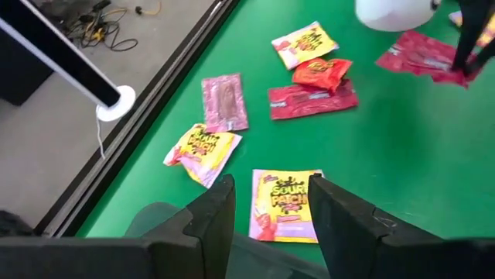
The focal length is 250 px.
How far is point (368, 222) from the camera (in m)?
0.065
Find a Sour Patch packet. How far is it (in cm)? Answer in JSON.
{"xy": [282, 203], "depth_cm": 27.5}
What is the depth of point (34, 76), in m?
2.065
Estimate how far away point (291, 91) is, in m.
0.350
